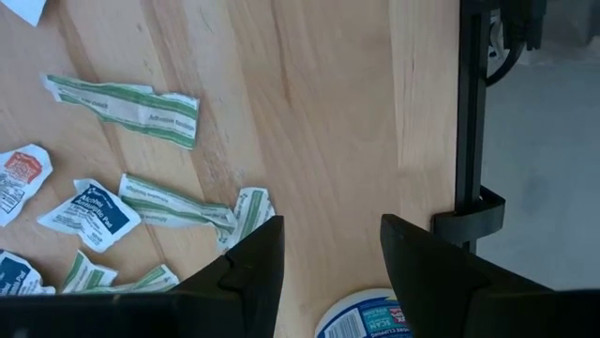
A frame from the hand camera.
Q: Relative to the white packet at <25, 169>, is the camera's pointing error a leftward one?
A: no
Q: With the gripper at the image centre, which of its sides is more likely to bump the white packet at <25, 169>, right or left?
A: left
